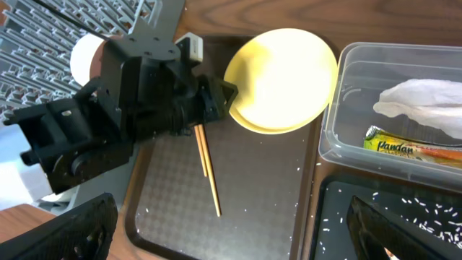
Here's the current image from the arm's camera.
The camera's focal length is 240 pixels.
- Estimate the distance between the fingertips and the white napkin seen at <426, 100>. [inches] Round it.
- Approx. 13in
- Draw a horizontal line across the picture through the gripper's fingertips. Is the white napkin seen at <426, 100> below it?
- No
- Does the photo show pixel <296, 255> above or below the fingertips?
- Below
